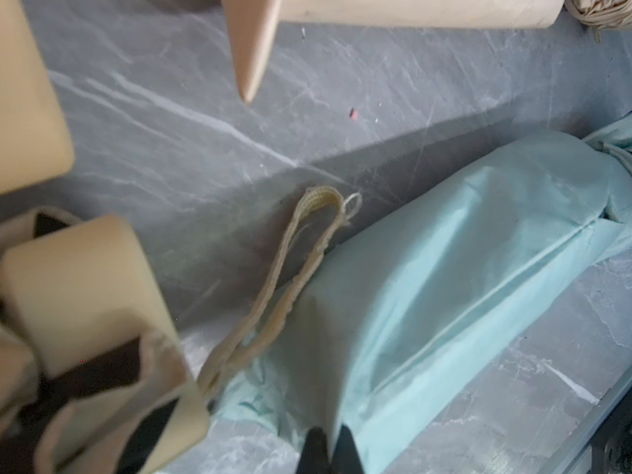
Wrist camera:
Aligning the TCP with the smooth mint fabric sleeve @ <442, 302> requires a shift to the right.
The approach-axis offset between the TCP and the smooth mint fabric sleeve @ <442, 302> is 0.04 metres.
